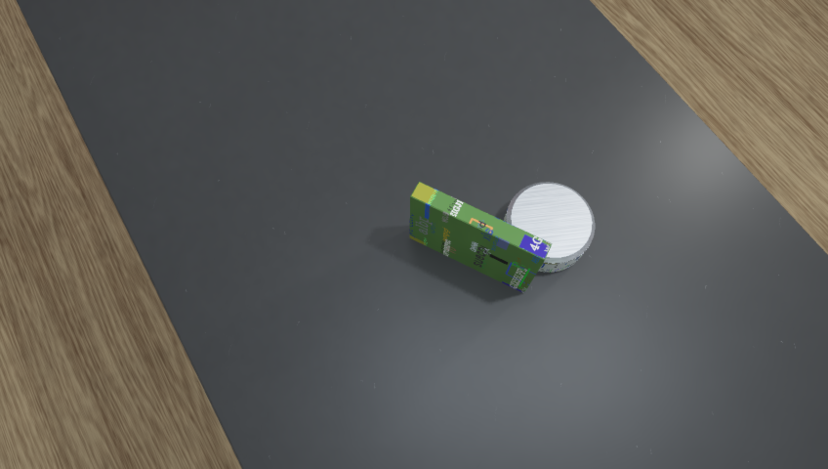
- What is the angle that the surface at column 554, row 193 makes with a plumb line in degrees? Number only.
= 90
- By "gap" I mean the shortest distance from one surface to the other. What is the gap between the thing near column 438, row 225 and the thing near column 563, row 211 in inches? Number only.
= 0.3
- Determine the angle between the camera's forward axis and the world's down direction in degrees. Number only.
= 22
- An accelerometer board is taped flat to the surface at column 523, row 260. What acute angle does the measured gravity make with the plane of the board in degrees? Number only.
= 0
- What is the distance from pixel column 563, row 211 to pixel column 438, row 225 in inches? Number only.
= 5.0
